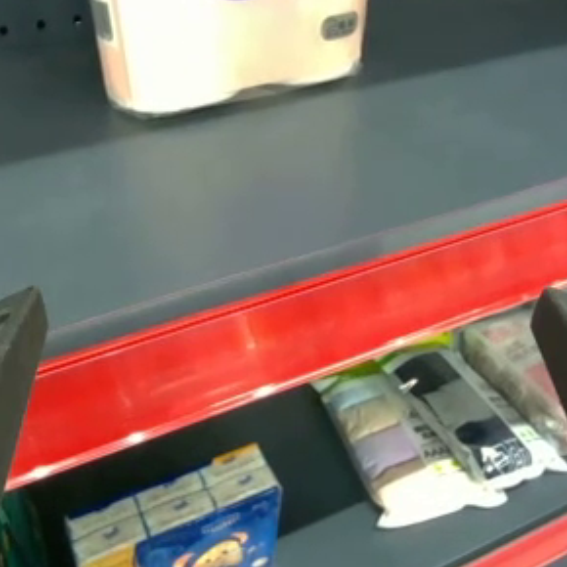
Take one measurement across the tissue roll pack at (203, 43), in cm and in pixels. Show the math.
Actual span: about 15.1 cm
Endpoints: (98, 43), (360, 43)
Span in pixels = 360 - 98 = 262 px
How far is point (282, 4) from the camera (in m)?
0.338
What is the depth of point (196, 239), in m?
0.269
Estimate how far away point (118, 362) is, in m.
0.240
